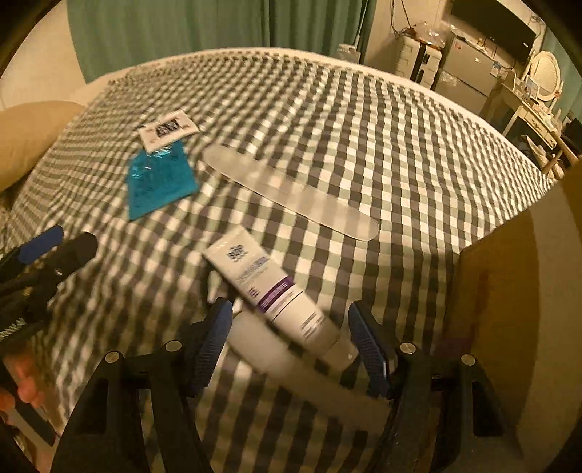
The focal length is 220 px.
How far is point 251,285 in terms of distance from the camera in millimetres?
133

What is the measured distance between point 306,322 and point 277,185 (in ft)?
0.354

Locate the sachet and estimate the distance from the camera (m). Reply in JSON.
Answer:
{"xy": [168, 128], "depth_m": 0.214}

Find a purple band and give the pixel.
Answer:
(273,291)

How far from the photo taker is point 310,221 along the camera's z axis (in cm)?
16.5

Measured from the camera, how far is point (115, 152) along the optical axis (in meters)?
0.210

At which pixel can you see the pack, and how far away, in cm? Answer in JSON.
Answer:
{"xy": [158, 181], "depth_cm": 17.8}

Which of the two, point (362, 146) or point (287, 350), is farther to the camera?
point (362, 146)

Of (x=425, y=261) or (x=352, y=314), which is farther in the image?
(x=425, y=261)

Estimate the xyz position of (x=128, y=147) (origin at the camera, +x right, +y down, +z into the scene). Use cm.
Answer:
(-20.6, -12.3, 21.2)

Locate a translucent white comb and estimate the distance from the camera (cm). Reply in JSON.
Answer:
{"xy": [291, 192], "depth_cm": 17.4}

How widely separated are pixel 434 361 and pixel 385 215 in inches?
5.16

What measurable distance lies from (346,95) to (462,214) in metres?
0.207

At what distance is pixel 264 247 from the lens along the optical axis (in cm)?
15.5

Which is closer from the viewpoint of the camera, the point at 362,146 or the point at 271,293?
the point at 271,293

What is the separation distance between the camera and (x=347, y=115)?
8.82 inches

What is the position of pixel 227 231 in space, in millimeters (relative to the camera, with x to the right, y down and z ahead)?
(-45, -9, 158)

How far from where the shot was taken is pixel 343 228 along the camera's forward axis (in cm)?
16.4

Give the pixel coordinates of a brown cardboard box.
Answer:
(509, 291)

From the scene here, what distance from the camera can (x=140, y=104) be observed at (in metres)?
0.258

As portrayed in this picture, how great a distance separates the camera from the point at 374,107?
0.770 feet

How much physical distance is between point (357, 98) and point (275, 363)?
0.306m
